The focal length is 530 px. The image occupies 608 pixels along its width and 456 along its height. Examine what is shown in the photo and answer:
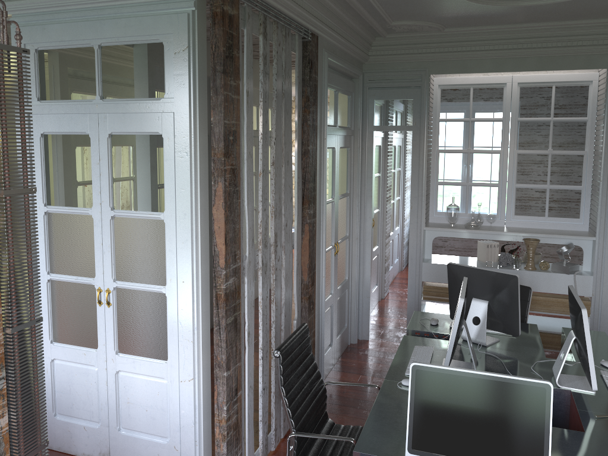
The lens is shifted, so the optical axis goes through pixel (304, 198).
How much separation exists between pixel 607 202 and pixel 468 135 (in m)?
1.37

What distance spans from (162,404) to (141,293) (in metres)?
0.68

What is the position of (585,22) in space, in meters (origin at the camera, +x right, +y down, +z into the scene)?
(2.24, -1.40, 4.17)

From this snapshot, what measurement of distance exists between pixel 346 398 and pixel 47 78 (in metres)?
3.15

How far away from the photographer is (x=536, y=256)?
5.02 meters

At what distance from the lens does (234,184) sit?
2630mm

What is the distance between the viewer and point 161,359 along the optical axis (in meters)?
3.11

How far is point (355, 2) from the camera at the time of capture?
3.67 metres

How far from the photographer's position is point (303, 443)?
2.60 metres

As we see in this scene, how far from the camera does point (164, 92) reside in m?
2.92

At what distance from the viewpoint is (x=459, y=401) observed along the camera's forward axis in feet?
6.18

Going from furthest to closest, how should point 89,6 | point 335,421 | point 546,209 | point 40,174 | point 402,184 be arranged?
point 402,184, point 546,209, point 335,421, point 40,174, point 89,6

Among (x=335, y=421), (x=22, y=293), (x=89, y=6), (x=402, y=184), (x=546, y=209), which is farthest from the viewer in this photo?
(x=402, y=184)

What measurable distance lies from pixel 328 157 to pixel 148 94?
1804 millimetres

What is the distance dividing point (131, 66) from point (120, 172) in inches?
24.0

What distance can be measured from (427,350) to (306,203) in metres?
1.28

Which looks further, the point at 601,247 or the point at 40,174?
the point at 601,247

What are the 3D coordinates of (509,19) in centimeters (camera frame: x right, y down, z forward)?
(164, -142, 419)

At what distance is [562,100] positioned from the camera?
4916mm

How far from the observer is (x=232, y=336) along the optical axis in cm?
268

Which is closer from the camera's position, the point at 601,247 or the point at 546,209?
the point at 601,247

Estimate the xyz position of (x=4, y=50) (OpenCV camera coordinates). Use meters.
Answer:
(-0.82, -0.41, 1.44)

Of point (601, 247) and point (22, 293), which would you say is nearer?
point (22, 293)
